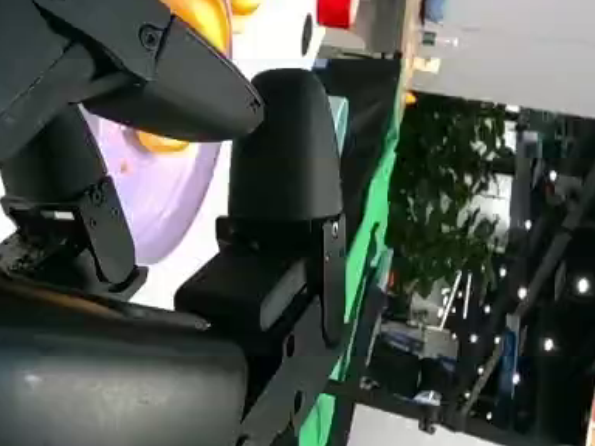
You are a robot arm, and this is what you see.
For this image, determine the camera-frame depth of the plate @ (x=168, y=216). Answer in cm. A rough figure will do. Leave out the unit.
44
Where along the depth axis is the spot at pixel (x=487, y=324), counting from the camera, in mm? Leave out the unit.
4989
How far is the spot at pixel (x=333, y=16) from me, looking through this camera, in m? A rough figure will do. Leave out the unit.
0.87
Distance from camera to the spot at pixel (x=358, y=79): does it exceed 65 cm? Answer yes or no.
yes
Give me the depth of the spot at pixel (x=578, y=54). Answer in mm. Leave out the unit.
2589
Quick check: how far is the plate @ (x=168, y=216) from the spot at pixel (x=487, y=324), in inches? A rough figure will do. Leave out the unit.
193
